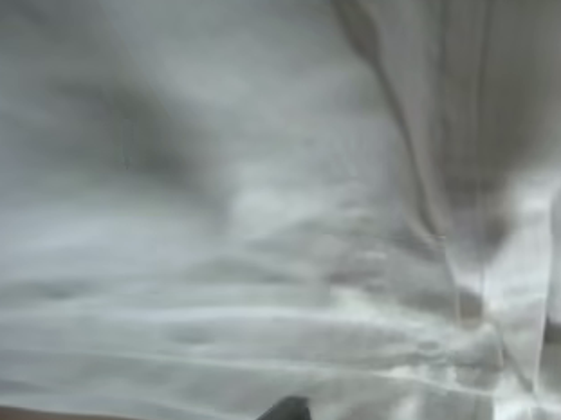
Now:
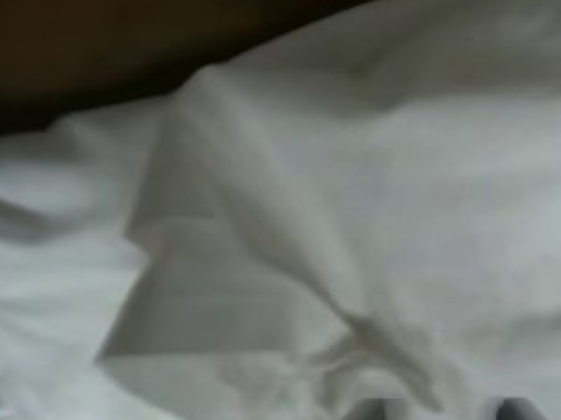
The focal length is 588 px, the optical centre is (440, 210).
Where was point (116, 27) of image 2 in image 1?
out of view
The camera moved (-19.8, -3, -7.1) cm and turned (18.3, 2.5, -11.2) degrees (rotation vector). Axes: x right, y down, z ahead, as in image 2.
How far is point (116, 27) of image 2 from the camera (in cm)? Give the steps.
Match in image 1: out of view, so can't triangulate
Estimated depth ≈ 20.2 cm
